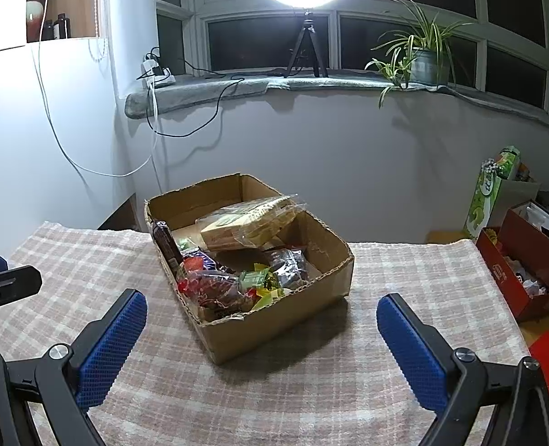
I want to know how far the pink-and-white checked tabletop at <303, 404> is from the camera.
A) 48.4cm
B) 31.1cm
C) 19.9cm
C)
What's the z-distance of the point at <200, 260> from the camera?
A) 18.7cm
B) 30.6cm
B)
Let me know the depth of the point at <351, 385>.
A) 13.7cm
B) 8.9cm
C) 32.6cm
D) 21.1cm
D)
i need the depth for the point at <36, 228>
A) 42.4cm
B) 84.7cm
A)
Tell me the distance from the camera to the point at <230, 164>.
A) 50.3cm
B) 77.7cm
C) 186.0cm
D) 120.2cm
B)
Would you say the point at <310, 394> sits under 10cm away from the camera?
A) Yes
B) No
B)
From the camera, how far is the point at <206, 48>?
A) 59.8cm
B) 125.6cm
B)
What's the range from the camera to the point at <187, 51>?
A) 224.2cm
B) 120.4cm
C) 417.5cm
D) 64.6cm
B)
